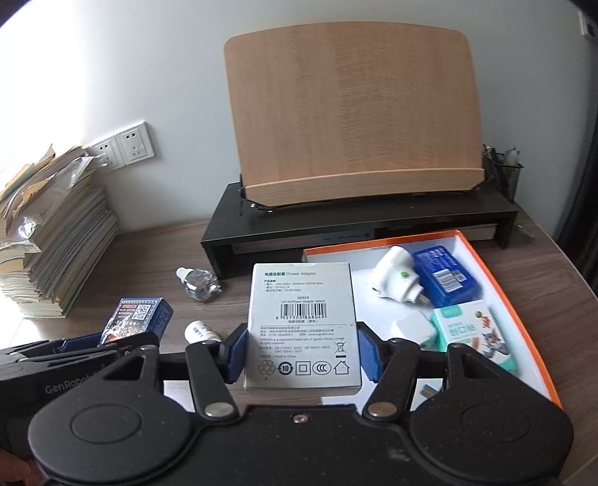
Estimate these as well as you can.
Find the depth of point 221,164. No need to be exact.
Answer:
21 inches.
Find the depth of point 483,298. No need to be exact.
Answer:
12 inches.
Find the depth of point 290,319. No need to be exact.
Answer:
5 inches.
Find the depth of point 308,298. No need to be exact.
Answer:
5 inches.
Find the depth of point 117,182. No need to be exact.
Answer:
21 inches.
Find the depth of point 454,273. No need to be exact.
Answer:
12 inches.
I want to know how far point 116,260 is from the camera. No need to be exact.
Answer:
21 inches.
